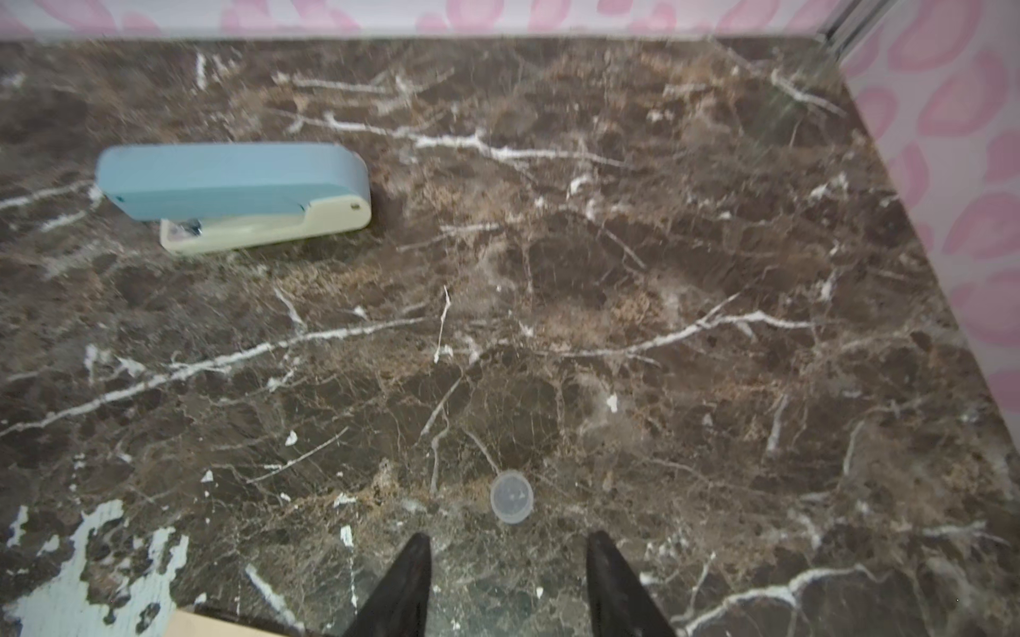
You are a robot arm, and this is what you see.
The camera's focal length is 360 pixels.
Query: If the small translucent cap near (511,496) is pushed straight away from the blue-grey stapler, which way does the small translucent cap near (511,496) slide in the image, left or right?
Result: right
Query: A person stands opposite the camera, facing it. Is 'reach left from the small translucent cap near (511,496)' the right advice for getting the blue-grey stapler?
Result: no
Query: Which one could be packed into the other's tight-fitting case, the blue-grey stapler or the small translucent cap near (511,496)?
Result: the small translucent cap
